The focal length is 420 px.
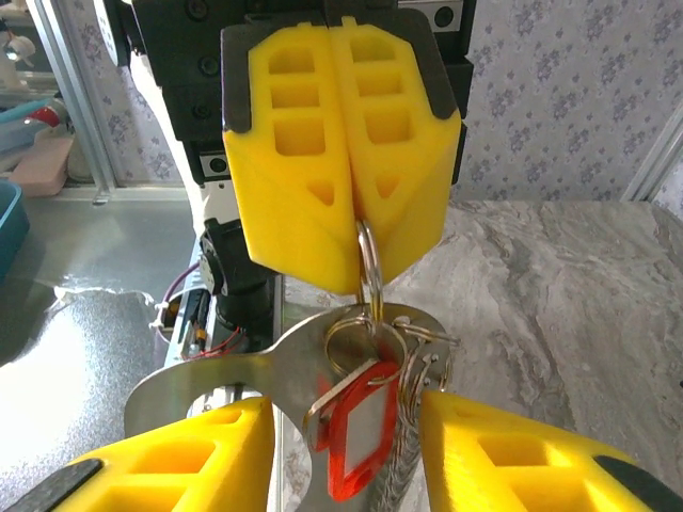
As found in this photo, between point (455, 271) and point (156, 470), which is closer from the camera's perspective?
point (156, 470)

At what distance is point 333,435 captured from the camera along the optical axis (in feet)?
0.30

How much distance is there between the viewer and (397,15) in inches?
4.18

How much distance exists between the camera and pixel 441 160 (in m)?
0.09

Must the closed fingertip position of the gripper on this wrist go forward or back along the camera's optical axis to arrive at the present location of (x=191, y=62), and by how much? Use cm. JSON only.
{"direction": "forward", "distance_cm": 2.9}

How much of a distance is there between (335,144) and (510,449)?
6.6cm

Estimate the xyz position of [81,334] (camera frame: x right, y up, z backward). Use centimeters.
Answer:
(-30.7, -9.1, -48.5)

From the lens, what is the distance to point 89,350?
470 millimetres

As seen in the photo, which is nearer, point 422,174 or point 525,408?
point 422,174

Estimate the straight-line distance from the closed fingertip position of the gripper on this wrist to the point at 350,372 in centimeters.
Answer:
0.9

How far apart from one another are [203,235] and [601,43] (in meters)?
0.68

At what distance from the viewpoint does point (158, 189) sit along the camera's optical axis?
0.71m

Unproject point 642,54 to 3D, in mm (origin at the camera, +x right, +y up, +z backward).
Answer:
(493, 332, -679)

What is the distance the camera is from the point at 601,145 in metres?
0.78

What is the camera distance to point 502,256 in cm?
64.7

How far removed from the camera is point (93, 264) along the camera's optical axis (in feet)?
1.87

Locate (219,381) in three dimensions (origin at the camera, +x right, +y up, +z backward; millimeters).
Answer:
(-31, -31, -105)

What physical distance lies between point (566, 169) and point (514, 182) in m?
0.10

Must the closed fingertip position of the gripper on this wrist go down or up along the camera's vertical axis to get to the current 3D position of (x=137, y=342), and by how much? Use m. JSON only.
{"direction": "down", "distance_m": 0.065}

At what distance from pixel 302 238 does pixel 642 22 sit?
0.82 metres

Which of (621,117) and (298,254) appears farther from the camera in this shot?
(621,117)

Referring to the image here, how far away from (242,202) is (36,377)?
1.595 feet

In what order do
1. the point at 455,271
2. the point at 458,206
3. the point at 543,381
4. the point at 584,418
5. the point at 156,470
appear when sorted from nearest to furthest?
the point at 156,470, the point at 584,418, the point at 543,381, the point at 455,271, the point at 458,206

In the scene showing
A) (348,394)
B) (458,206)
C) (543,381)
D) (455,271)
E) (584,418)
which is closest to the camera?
(348,394)

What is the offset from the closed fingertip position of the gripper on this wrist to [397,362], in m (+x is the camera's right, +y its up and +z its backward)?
(0.011, 0.012, 0.000)

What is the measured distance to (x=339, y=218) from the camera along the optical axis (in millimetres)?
77

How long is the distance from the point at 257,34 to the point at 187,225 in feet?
1.95
